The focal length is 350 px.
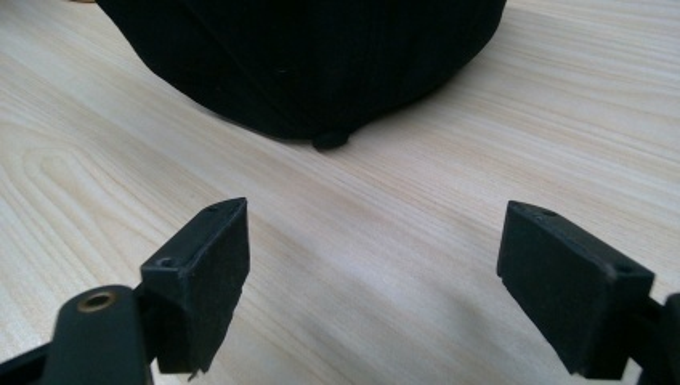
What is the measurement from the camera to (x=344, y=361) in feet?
0.348

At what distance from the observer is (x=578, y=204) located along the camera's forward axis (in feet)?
0.429

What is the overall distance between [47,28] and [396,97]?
276 mm

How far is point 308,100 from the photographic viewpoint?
0.467 feet

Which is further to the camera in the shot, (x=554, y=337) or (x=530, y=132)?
(x=530, y=132)

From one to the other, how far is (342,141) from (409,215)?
4.8 cm

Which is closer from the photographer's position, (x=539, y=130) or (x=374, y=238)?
(x=374, y=238)

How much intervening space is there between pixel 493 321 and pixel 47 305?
0.511 feet

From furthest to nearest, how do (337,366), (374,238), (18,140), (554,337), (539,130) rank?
(18,140) > (539,130) > (374,238) > (337,366) > (554,337)

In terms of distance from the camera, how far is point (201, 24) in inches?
4.81

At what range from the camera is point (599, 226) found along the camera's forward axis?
125 millimetres

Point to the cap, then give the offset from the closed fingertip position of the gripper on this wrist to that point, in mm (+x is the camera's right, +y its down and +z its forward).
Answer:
(307, 55), offset (-21, -57, 15)

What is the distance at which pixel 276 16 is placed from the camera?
116 mm

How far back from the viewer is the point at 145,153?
0.555 ft

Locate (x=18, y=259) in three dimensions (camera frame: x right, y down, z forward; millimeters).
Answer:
(-129, 27, 139)

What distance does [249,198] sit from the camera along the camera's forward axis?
147 mm

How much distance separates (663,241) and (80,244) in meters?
0.218

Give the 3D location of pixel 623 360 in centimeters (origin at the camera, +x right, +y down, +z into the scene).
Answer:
(5.4, 3.2, 6.6)
